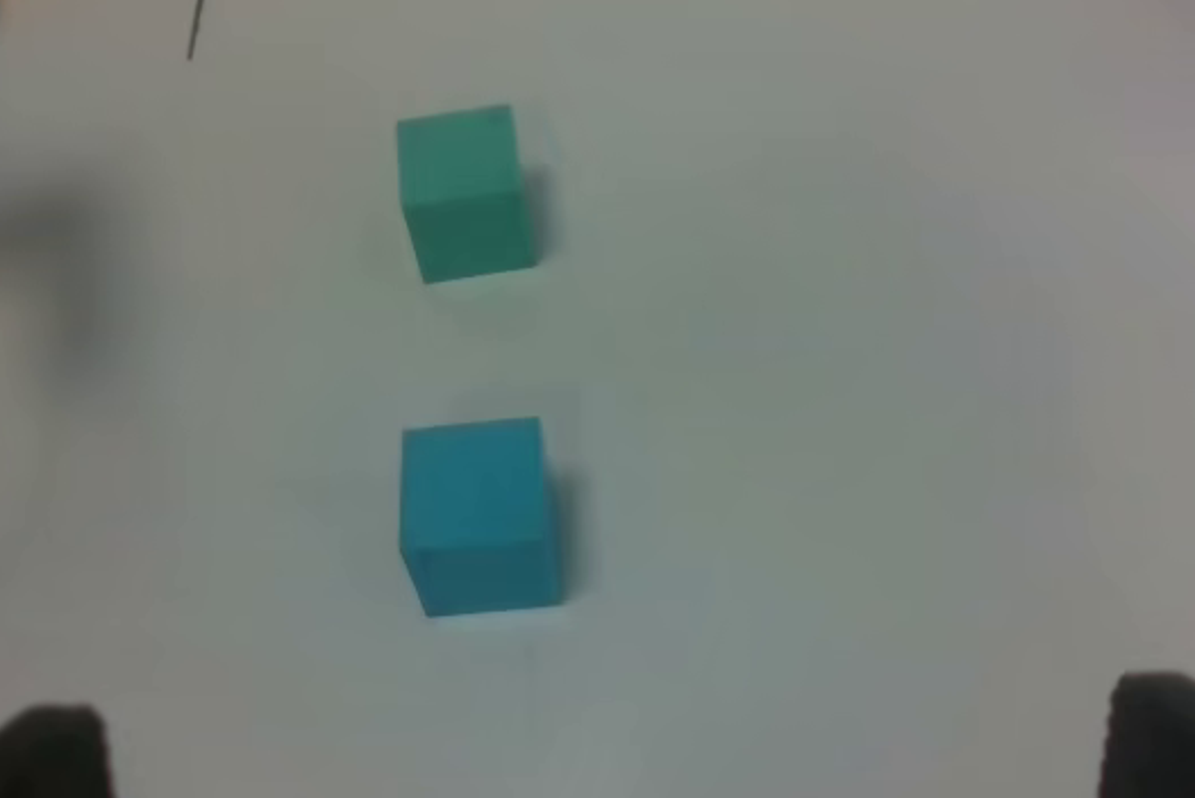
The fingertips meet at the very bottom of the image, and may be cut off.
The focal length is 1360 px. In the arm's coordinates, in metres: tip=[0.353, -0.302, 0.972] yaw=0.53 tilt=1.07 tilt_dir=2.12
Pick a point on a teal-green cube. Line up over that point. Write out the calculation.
Teal-green cube: pixel (464, 196)
Spot straight below the gripper: below the picture
Gap right in the picture ~ -0.036 m
Gap up in the picture ~ 0.293 m
Picture right, in the arm's axes = (cos(yaw), sin(yaw)) = (cos(0.53), sin(0.53)) = (0.863, 0.506)
Picture up, in the arm's axes = (-sin(yaw), cos(yaw)) = (-0.506, 0.863)
Move = gap right * picture right + gap up * picture up = -0.036 * (0.863, 0.506) + 0.293 * (-0.506, 0.863) = (-0.179, 0.235) m
Goal = tip + move = (0.353, -0.302) + (-0.179, 0.235) = (0.174, -0.067) m
Distance to move = sqrt((-0.179)**2 + 0.235**2) = 0.295 m
Lined up before the move (within 0.02 m)? 0.295 >= 0.02, so no
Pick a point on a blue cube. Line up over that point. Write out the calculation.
Blue cube: pixel (480, 519)
Spot straight below the gripper: below the picture
Gap right in the picture ~ -0.028 m
Gap up in the picture ~ 0.161 m
Picture right, in the arm's axes = (cos(yaw), sin(yaw)) = (cos(0.53), sin(0.53)) = (0.863, 0.506)
Picture up, in the arm's axes = (-sin(yaw), cos(yaw)) = (-0.506, 0.863)
Move = gap right * picture right + gap up * picture up = -0.028 * (0.863, 0.506) + 0.161 * (-0.506, 0.863) = (-0.106, 0.125) m
Goal = tip + move = (0.353, -0.302) + (-0.106, 0.125) = (0.247, -0.177) m
Distance to move = sqrt((-0.106)**2 + 0.125**2) = 0.164 m
Lined up before the move (within 0.02 m)? 0.164 >= 0.02, so no
